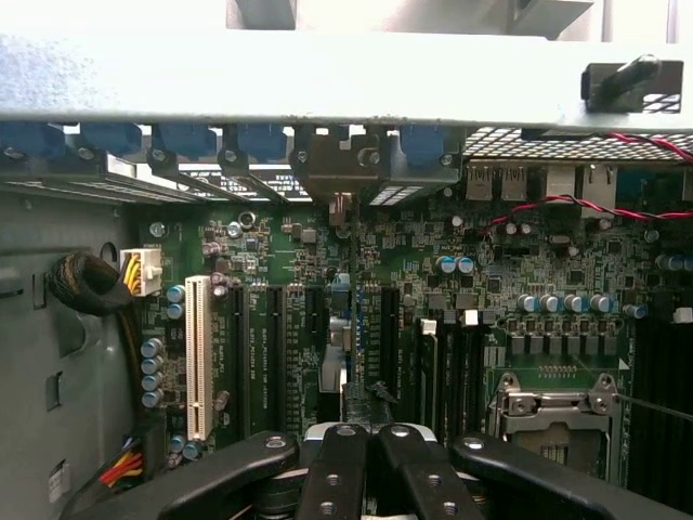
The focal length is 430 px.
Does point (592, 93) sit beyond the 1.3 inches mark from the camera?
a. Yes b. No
a. Yes
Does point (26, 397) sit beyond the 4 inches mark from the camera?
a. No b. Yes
b. Yes
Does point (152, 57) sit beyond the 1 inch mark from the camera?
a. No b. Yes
b. Yes
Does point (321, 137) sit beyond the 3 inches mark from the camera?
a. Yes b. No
a. Yes
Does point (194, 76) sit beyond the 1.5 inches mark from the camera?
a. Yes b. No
a. Yes
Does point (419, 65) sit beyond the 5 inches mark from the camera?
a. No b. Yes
a. No
